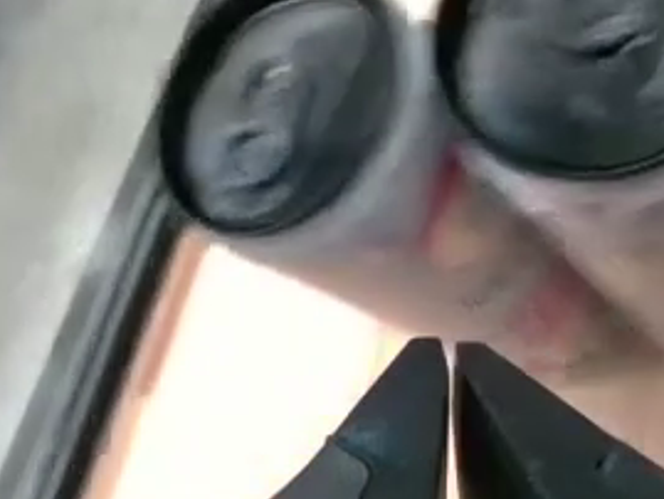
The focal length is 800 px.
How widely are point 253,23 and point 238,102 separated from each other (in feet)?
0.054

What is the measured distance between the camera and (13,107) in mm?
2181

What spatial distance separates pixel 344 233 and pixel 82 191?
1.884 meters

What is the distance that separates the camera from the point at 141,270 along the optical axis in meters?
0.421

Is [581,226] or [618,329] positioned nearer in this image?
[581,226]

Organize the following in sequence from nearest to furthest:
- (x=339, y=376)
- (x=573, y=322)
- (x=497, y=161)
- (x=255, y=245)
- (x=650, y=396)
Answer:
(x=497, y=161), (x=255, y=245), (x=573, y=322), (x=650, y=396), (x=339, y=376)

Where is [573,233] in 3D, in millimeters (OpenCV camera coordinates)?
(36, -2, 117)

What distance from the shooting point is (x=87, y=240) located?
1854 millimetres

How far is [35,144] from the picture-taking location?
207.4cm

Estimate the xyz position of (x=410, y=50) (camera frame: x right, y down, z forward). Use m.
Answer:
(0.013, -0.032, 0.129)

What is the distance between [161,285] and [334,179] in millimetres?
311

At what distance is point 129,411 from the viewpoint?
1.351 ft

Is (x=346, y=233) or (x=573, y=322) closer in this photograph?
(x=346, y=233)

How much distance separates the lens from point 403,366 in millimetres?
96

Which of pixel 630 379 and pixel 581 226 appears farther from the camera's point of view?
pixel 630 379

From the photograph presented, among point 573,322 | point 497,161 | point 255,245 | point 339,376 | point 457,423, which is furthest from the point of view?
point 339,376

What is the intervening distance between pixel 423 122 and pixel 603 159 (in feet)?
0.103

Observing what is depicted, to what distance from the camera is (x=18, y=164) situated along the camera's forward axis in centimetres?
208.8

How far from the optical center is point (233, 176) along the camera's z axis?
5.51 inches

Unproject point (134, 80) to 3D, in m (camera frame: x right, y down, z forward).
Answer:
(-0.470, -0.406, 1.935)

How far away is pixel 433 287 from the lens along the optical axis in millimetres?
159

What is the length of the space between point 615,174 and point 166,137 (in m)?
0.084

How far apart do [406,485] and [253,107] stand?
92 mm
